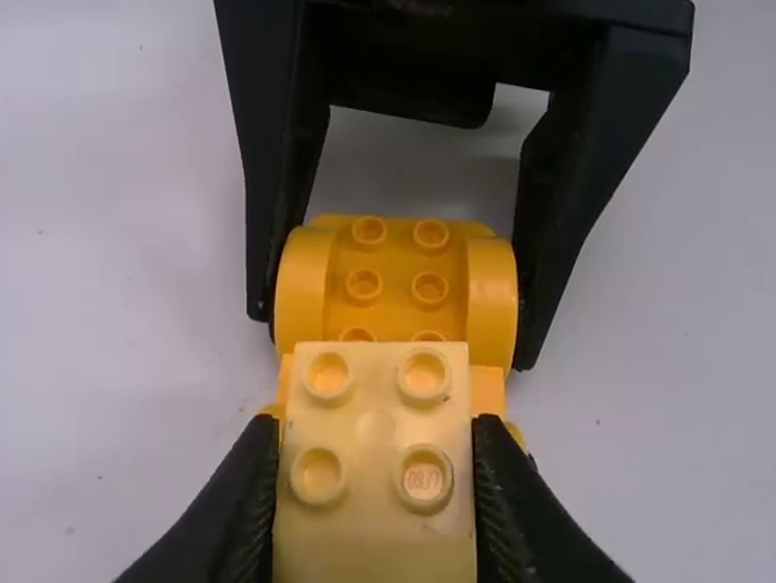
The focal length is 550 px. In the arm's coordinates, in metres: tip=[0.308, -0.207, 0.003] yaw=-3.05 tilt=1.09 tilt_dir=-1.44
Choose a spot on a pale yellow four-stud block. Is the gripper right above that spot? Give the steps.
Pale yellow four-stud block: at (377, 394)
Spot straight below the gripper: (381, 450)
Error right in the image ~ -0.001 m
Error up in the image ~ 0.008 m
Image right, in the arm's axes = (cos(yaw), sin(yaw)) = (cos(-3.05), sin(-3.05)) = (-0.996, -0.091)
Image up, in the arm's axes = (-sin(yaw), cos(yaw)) = (0.091, -0.996)
Move = error right * image right + error up * image up = -0.001 * (-0.996, -0.091) + 0.008 * (0.091, -0.996) = (0.002, -0.008) m
Target = tip + move = (0.308, -0.207) + (0.002, -0.008) = (0.310, -0.215) m
Length of the move = sqrt(0.002**2 + (-0.008)**2) = 0.008 m
Lined up (within 0.02 m)? 0.008 < 0.02, so yes
